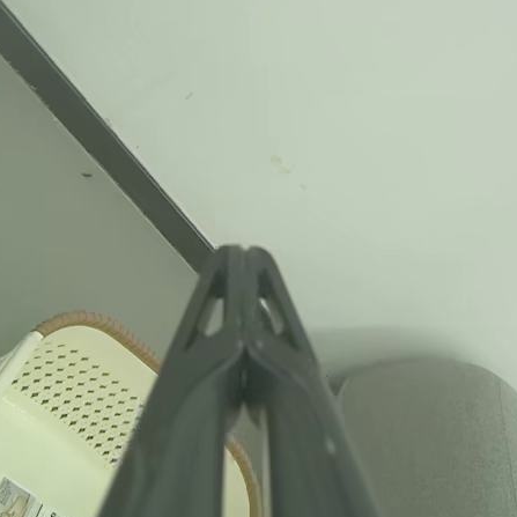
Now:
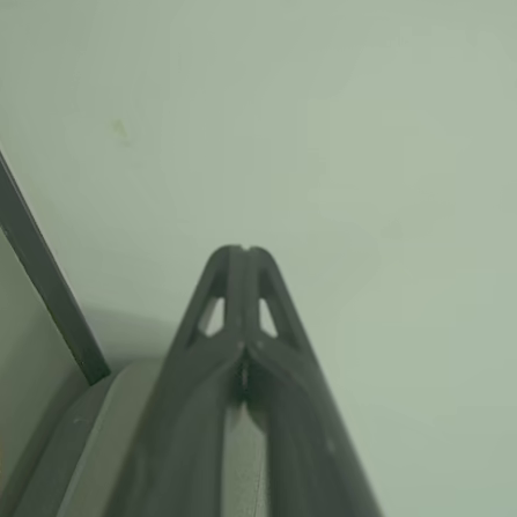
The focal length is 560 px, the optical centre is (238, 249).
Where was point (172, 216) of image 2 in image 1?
[351, 223]
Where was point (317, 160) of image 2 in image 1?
[480, 122]
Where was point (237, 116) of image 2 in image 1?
[385, 108]
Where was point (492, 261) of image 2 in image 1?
out of view
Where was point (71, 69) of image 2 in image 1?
[222, 121]
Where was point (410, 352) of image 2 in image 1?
out of view
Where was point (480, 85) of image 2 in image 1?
out of view
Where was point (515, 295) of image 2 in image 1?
out of view
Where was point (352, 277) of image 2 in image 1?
out of view
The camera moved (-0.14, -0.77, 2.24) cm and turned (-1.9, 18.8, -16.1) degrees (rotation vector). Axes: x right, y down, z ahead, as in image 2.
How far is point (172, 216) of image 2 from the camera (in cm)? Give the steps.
Match in image 1: (351, 223)
Lens distortion: small
With the camera's turn undone = (351, 223) rotated by (1.9, -18.8, 16.1) degrees = (173, 211)
Shift in y = 211 - 216 = -5 px, too small to triangulate
Depth: about 67.3 cm
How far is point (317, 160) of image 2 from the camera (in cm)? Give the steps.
Match in image 1: (480, 122)
Lens distortion: small
With the camera's turn undone = (480, 122) rotated by (1.9, -18.8, 16.1) degrees = (311, 156)
Shift in x = 311 - 317 = -6 px, too small to triangulate
Depth: about 60.1 cm
